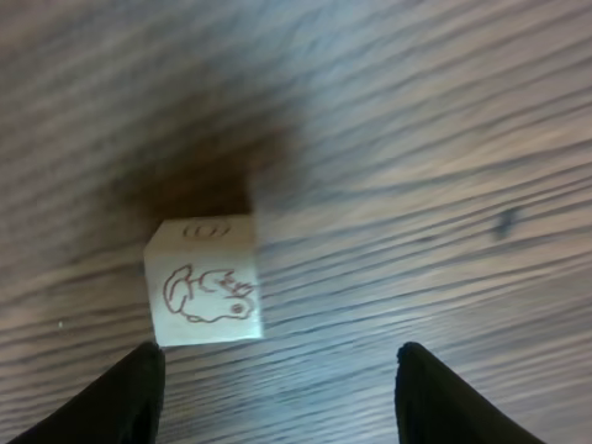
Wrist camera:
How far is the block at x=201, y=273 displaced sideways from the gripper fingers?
1.9 cm to the left
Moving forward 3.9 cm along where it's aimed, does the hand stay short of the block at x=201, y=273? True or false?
False
